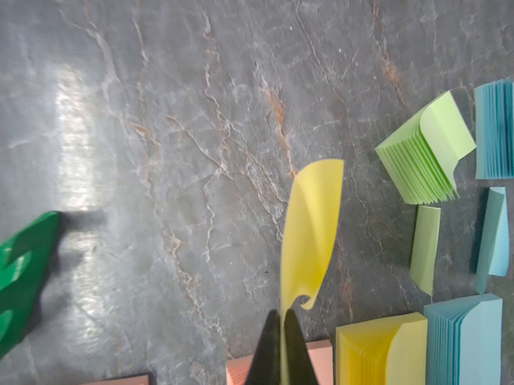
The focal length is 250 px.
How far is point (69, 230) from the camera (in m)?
0.144
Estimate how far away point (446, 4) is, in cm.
20.8
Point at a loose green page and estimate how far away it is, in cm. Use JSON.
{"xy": [425, 251], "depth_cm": 20.3}
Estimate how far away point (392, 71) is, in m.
0.197
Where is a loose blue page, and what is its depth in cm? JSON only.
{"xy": [494, 236], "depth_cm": 22.3}
